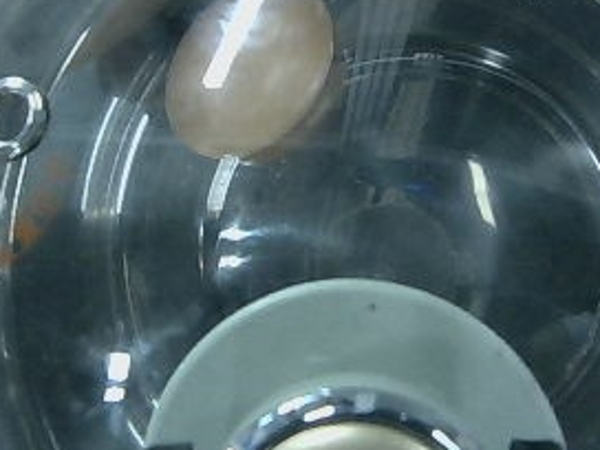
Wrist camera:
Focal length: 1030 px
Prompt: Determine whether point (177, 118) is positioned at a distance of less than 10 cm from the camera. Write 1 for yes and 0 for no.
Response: 0

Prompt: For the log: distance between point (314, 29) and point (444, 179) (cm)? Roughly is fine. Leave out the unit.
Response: 6

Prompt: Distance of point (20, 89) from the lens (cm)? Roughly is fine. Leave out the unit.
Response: 22

